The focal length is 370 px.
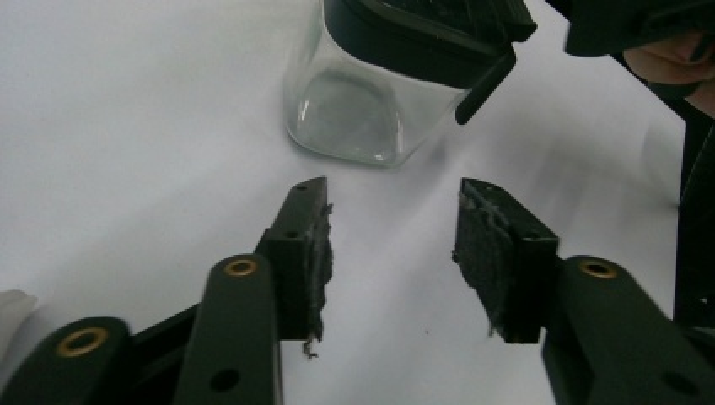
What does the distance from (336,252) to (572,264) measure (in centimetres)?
10.9

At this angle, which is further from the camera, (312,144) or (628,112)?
(628,112)

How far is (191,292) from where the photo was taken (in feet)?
0.446

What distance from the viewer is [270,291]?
0.213 feet

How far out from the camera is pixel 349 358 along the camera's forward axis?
0.147 m

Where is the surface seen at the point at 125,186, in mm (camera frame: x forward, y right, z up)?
(145, -92, 6)

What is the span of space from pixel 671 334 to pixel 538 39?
1.332 feet

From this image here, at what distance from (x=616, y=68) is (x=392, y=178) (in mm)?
398

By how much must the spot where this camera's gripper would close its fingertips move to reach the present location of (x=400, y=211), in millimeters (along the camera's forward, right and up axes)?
(83, 13, 1)

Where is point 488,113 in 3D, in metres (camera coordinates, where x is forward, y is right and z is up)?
(0.276, 0.100, 0.066)

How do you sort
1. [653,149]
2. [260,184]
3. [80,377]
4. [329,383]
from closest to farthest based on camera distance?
1. [80,377]
2. [329,383]
3. [260,184]
4. [653,149]

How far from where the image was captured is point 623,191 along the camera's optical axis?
301mm

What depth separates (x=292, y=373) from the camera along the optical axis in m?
0.136

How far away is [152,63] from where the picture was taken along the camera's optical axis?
0.179 metres

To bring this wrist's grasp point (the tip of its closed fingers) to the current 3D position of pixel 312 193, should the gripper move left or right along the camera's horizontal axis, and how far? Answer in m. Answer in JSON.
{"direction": "left", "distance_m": 0.022}

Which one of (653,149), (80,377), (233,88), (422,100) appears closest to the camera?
(80,377)

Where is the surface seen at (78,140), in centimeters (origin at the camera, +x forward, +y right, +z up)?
(14.7, -11.2, 2.5)

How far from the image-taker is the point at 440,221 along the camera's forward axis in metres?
0.203

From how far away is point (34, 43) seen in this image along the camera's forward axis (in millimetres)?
160

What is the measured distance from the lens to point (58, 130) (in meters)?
0.145

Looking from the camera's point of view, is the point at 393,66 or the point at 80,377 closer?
the point at 80,377

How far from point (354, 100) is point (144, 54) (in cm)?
11.4

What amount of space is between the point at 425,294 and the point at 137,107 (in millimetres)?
159

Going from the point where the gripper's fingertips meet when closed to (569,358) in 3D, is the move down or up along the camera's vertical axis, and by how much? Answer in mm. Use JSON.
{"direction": "down", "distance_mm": 23}

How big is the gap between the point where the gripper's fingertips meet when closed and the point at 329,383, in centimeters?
7.2

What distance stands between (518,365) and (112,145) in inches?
8.29

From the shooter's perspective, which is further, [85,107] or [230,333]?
[85,107]
